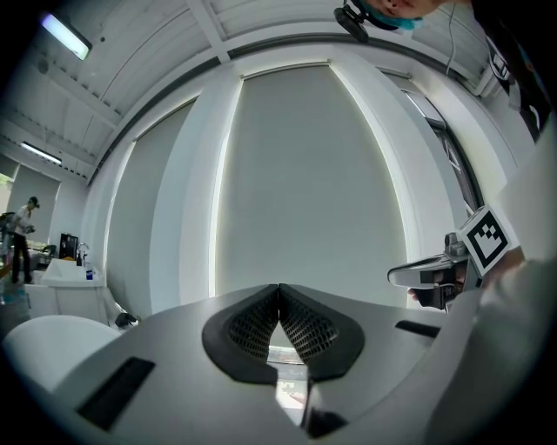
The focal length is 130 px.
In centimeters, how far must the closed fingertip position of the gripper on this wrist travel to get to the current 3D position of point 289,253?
38.6

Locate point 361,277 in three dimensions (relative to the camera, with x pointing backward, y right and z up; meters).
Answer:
(-0.416, 0.304, -0.208)

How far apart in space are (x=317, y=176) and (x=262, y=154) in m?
0.29

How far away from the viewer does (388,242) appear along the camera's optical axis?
41.7 centimetres

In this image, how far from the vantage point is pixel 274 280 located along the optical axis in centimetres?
48.0

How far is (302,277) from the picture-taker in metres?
0.46

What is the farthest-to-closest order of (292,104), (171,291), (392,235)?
(292,104) → (392,235) → (171,291)

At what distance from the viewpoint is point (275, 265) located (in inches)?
19.31

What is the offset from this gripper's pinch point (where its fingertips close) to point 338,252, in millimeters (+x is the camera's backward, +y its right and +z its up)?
(-343, 209, -61)

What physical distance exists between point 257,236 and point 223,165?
1.427 feet

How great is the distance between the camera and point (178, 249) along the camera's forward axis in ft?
1.31

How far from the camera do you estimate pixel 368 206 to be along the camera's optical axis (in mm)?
459

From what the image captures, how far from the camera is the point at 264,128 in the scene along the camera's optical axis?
646mm

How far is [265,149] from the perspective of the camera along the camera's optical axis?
60.9 centimetres

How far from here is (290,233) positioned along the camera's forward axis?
0.50 m

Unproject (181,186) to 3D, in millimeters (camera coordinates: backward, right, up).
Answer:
(-455, -397, 143)

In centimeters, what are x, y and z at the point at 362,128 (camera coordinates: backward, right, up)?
(-53.0, 43.3, 48.6)

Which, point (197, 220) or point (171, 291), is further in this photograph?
point (197, 220)

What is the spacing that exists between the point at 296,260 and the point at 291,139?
1.859 ft

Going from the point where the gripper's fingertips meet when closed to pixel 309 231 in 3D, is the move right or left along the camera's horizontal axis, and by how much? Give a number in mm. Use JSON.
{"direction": "right", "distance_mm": 107}

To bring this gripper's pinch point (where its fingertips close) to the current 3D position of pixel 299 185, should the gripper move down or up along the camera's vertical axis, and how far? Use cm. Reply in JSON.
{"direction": "up", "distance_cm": 20.3}

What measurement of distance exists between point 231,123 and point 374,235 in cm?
100.8

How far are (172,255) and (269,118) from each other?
84.7 cm

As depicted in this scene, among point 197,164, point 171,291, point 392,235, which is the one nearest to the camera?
point 171,291

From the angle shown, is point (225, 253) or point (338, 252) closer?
point (338, 252)

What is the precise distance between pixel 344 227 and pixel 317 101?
2.562ft
